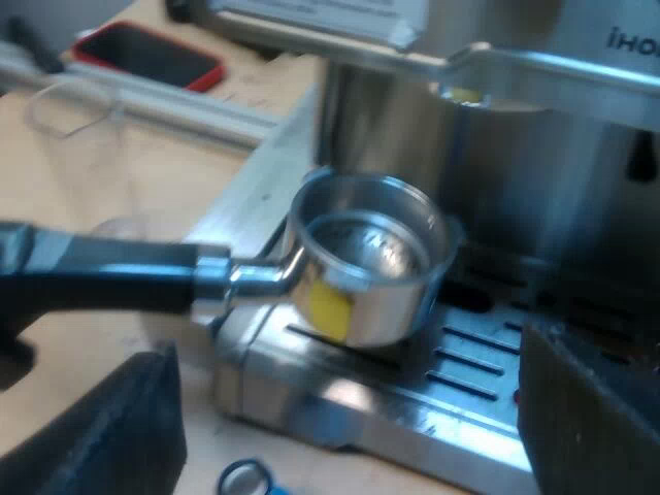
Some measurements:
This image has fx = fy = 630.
> Find the depth of the coffee machine at (536, 165). Give it in metres. Return JSON.
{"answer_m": 0.337}
> Give me the direct distance from the point at (17, 418) to the drip tray at (464, 376). Give it in metres. Return JSON.
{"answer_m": 0.248}
> Tell me which of the point at (17, 418) and the point at (253, 166) is more distant from the lens. Return JSON.
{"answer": "point at (253, 166)"}
> Which is further off, the drip tray at (464, 376) or the point at (126, 221)? Return JSON.
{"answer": "point at (126, 221)"}
> What distance separates the point at (253, 166) from the coffee machine at (536, 165)? Give it in metres. Return JSON.
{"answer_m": 0.194}
